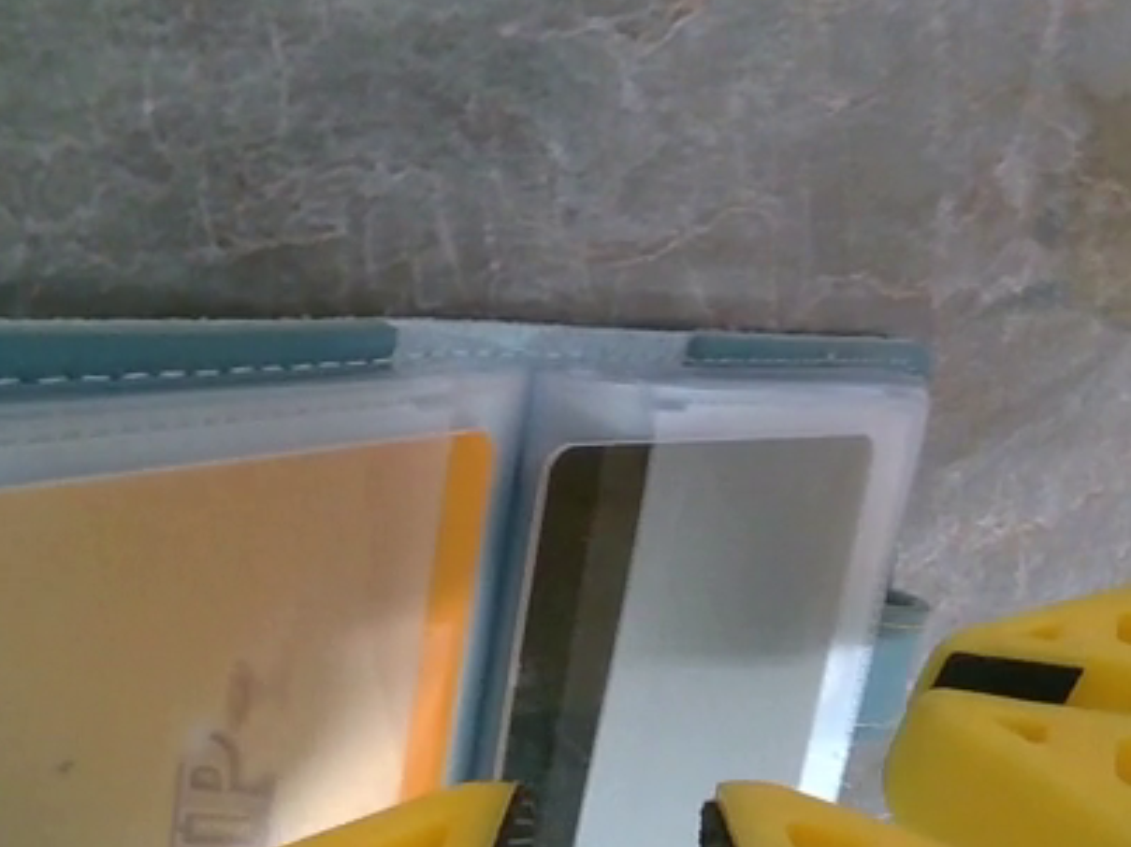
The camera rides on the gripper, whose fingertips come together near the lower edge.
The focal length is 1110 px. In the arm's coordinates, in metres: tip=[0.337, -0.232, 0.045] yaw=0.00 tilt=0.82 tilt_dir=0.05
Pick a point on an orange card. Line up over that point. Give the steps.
Orange card: at (138, 702)
Spot straight below the gripper: (446, 716)
Gap right in the image ≈ -0.027 m
Gap up in the image ≈ 0.018 m
Image right, in the arm's axes = (cos(yaw), sin(yaw)) = (cos(0.00), sin(0.00)) = (1.000, 0.000)
Image up, in the arm's axes = (-sin(yaw), cos(yaw)) = (0.000, 1.000)
Move = gap right × image right + gap up × image up = -0.027 × (1.000, 0.000) + 0.018 × (0.000, 1.000) = (-0.027, 0.018) m
Target = tip + move = (0.337, -0.232) + (-0.027, 0.018) = (0.310, -0.214) m
Distance to move = √((-0.027)² + 0.018²) = 0.032 m
Already lined up (within 0.02 m)? 0.032 ≥ 0.02, so no
